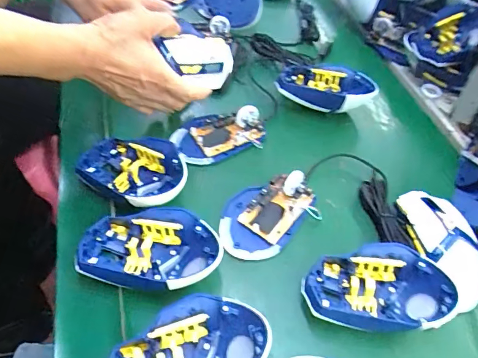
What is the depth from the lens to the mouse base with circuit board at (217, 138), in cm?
44.7
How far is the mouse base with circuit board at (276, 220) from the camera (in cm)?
38.1
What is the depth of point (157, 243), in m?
0.322
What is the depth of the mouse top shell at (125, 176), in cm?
38.9
